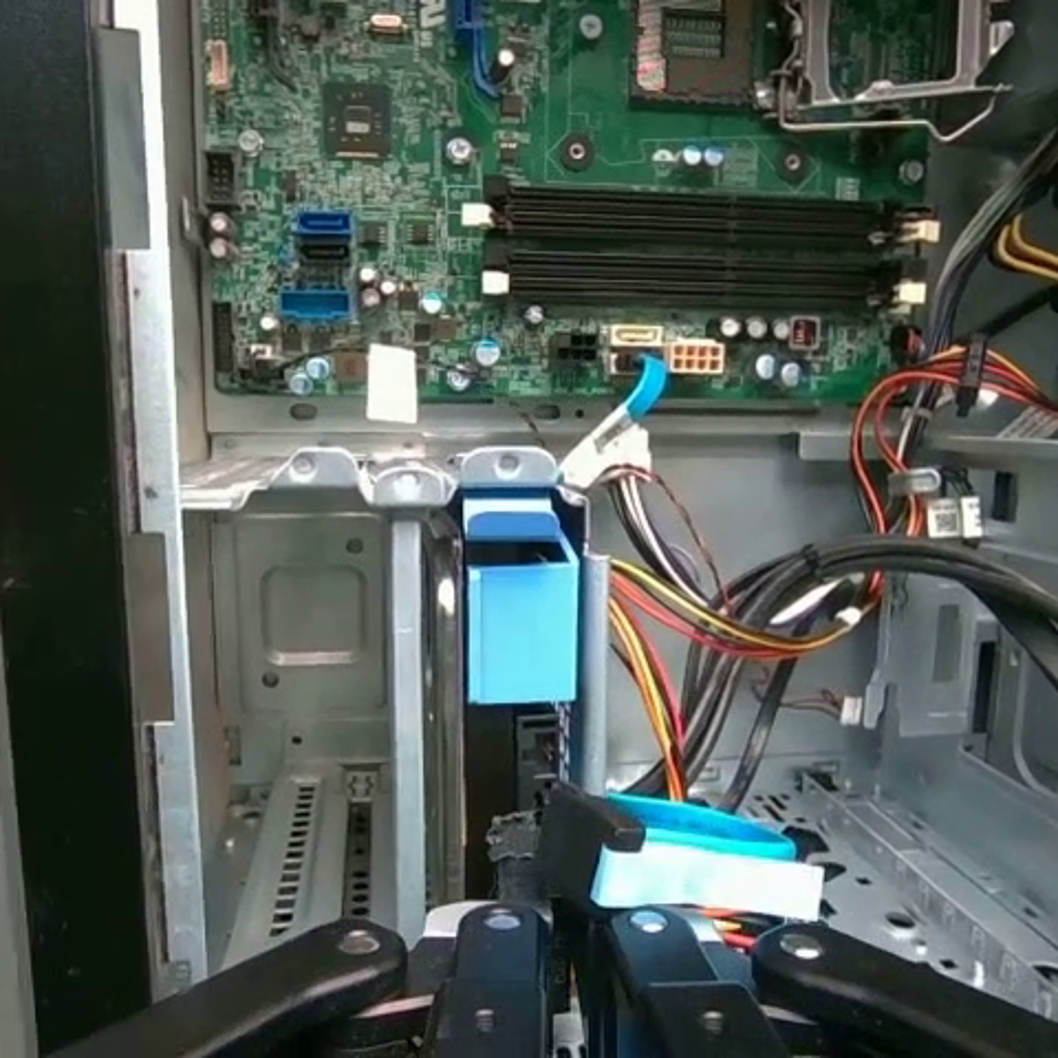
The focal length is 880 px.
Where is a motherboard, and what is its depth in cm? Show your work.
Position in the image: (541, 197)
Endpoints: (203, 203), (920, 203)
Size in pixels = 920 − 203 = 717 px
Real size ≈ 24.4 cm
Distance = focal length × real size ÷ size in pixels = 880 × 24.4 ÷ 717 = 29.9 cm
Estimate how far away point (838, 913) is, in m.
0.26
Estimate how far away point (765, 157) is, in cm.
29.7
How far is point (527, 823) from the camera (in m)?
0.17
